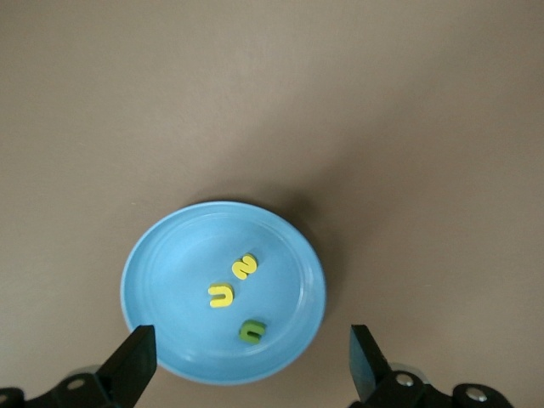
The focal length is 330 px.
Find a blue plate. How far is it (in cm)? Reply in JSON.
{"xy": [188, 252], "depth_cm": 32.3}
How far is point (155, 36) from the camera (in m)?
0.28
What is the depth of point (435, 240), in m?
0.34
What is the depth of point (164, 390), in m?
0.37
